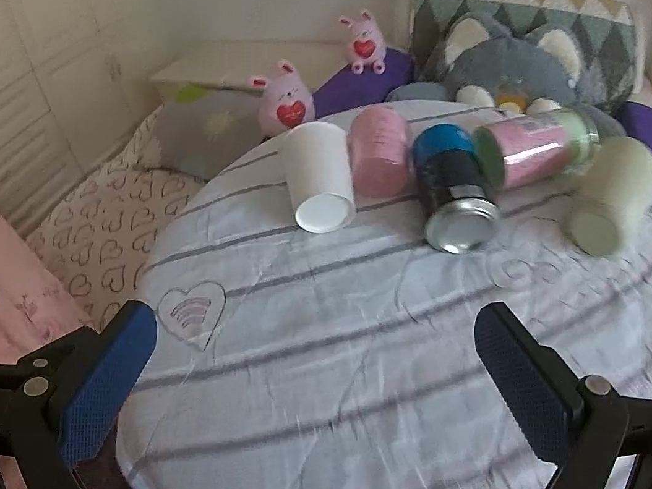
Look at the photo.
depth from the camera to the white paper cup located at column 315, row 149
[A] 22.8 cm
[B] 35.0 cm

[B]

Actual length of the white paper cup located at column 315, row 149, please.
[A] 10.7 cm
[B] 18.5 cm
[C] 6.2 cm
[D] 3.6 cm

[A]

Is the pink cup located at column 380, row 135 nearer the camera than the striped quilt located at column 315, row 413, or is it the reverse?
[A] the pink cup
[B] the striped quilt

[B]

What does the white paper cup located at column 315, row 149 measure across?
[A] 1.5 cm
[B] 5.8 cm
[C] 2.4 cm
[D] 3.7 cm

[B]

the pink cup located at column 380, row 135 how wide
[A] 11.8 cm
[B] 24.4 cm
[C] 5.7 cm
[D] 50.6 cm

[C]

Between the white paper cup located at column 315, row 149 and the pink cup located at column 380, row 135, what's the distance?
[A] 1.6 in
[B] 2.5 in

[B]

